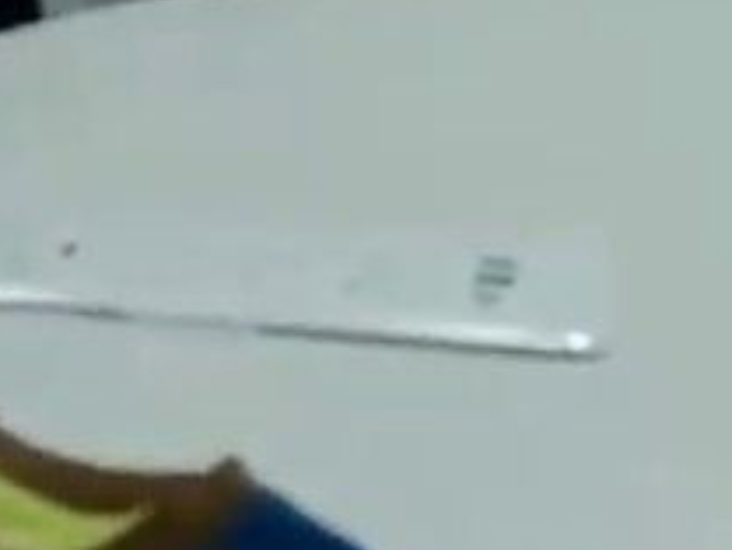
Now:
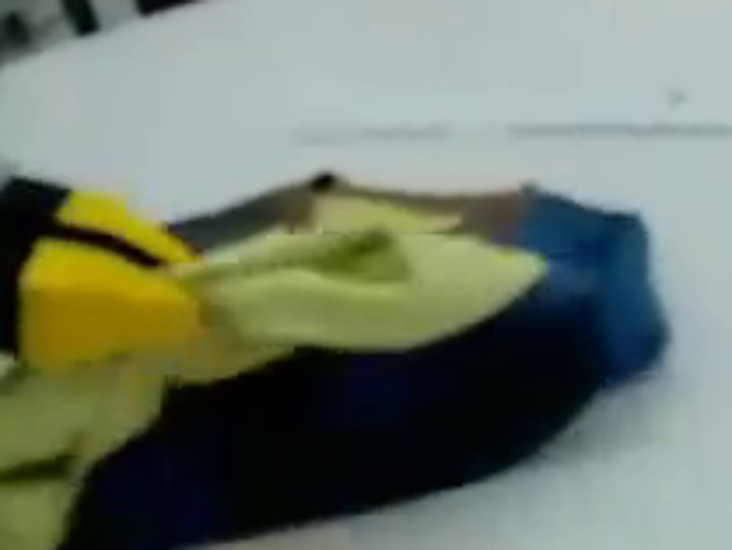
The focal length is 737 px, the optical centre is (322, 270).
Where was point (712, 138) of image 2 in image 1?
[546, 354]
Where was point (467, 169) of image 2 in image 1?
[149, 396]
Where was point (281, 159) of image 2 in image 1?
out of view
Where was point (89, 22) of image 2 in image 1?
out of view
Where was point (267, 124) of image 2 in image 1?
out of view
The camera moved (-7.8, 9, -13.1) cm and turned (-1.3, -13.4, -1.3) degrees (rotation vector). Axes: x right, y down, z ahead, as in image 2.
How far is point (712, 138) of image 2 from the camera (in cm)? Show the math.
In image 1: (546, 354)
Lens distortion: too large to triangulate
Estimated depth ~ 32.9 cm
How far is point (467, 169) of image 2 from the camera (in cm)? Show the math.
In image 1: (149, 396)
Lens distortion: small
Without the rotation = (149, 396) rotated by (1.3, 13.4, 1.3) degrees = (322, 374)
Parallax in y = 374 - 169 = 205 px
Pixels from centre = 374 - 270 = 104 px
Depth = (focal length * move down - pixels from centre * move ahead) / parallax = (737 * 9 - 104 * (-13.1)) / 205 = (6633 - (-1362.4)) / 205 = 7995.4 / 205 = 39.0 cm
